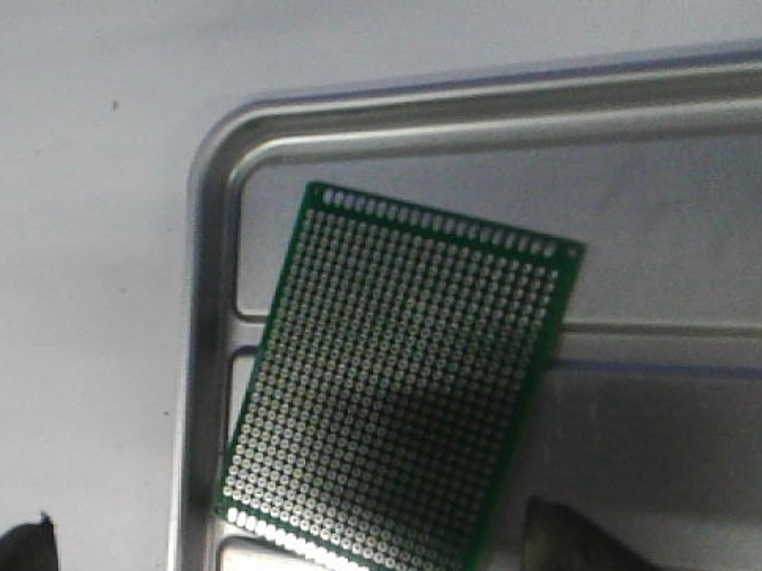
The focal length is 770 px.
[request] From where this photo was taken, how far away is the green circuit board?
[reply] 16.5 cm.
[request] Judging by the image, how wide do you think the green circuit board is?
[reply] 6.0 cm.
[request] Could you tell me how far apart the grey metal tray at column 652, row 165 and the green circuit board at column 414, row 321 really are?
[reply] 5.4 cm.
[request] Where along the depth axis is the grey metal tray, counting from the camera?
[reply] 14.9 cm.
